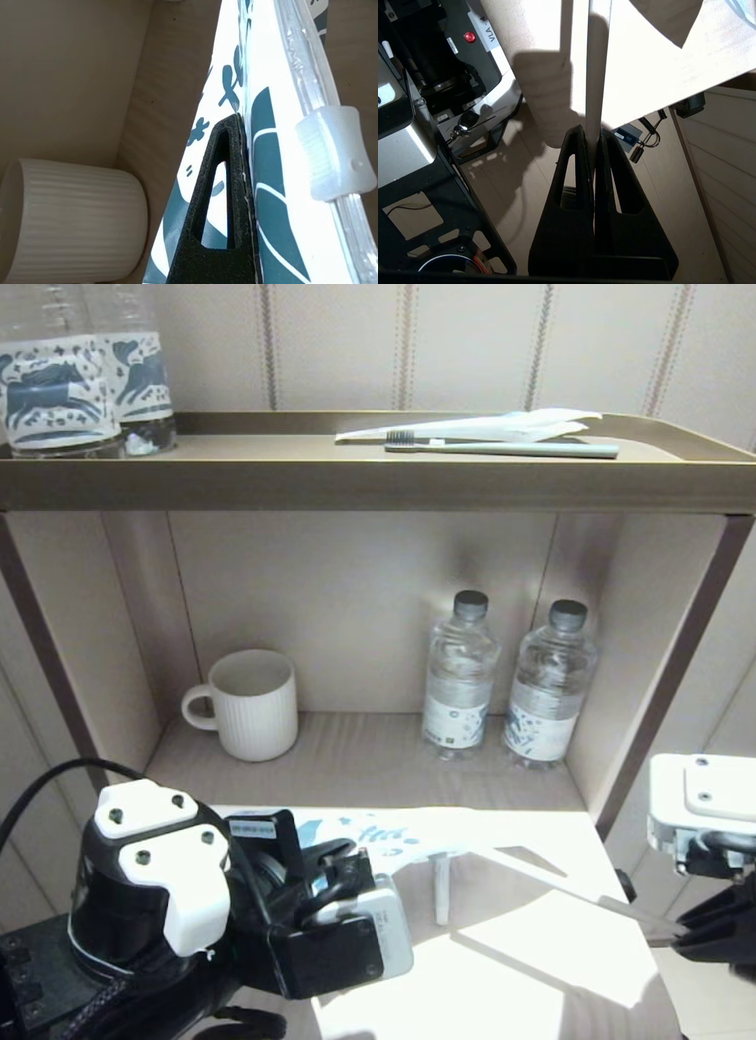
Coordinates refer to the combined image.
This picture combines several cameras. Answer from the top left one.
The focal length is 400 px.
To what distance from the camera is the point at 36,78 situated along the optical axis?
1.101 feet

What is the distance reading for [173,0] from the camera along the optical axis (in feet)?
1.034

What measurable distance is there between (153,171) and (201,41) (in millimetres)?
107

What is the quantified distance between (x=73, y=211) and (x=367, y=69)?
20.6cm

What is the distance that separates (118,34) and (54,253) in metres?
0.194

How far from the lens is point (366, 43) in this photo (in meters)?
0.178

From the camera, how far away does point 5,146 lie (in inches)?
13.19

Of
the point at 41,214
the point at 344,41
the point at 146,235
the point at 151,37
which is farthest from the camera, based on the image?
the point at 151,37

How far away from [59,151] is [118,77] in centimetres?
8.4

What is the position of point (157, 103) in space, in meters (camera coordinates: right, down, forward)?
(-0.025, -0.031, 0.328)

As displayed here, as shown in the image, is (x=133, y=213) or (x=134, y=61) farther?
(x=134, y=61)

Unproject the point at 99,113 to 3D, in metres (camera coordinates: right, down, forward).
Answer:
(-0.079, -0.026, 0.365)

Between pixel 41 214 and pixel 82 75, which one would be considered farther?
pixel 82 75

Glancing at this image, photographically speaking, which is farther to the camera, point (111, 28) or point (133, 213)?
point (111, 28)

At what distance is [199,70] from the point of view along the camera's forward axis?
287 millimetres

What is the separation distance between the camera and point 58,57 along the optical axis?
340 mm

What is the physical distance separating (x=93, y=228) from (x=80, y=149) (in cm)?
10.1

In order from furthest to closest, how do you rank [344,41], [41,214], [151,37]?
[151,37]
[41,214]
[344,41]

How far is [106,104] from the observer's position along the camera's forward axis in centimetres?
36.7

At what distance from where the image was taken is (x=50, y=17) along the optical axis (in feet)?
1.088

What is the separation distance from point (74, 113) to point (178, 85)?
107 mm

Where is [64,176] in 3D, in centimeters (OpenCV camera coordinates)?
(-8.8, 2.5, 29.0)

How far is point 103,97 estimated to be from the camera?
14.36 inches
